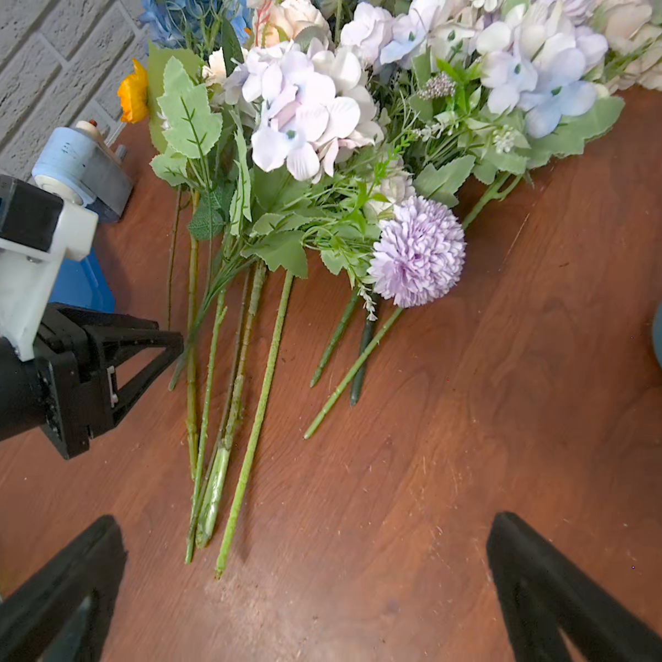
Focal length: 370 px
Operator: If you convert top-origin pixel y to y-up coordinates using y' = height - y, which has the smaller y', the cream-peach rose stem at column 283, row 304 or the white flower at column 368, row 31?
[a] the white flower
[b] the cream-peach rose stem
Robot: [b] the cream-peach rose stem
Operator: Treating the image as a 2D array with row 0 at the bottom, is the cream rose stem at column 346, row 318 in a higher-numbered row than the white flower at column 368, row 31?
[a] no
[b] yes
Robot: [a] no
